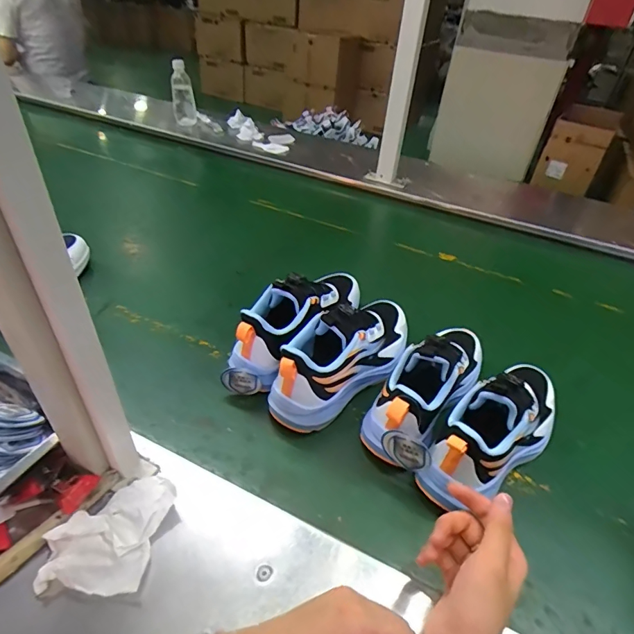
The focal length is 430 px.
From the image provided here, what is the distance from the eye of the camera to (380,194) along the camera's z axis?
1069 millimetres

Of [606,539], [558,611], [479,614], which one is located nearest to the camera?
[479,614]

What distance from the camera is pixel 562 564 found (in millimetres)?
437

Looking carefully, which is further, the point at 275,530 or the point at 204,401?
the point at 204,401

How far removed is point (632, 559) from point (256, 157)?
1042mm

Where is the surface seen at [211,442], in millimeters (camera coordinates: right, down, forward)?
(-126, 151, 518)

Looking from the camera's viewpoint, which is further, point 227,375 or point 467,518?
point 227,375

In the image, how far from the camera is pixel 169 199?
1107mm

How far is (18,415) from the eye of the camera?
1.462 feet

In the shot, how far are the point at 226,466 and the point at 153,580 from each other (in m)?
0.137

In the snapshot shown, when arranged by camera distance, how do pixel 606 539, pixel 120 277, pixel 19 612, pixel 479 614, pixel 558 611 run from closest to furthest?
pixel 479 614, pixel 19 612, pixel 558 611, pixel 606 539, pixel 120 277

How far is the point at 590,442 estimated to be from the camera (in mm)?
557

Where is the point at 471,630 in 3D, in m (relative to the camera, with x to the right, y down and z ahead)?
(0.102, 0.207, 0.286)

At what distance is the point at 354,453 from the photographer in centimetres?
51.3

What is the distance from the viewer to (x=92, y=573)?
1.186 ft

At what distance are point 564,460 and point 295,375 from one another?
347mm

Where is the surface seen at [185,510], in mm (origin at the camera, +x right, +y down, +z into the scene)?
(-127, 187, 420)

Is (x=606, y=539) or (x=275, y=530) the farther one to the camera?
(x=606, y=539)

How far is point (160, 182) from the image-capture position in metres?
1.079

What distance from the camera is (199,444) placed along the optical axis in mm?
518

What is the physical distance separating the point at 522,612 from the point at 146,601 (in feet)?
1.092

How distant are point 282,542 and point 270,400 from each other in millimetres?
172

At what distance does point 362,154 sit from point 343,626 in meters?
1.025
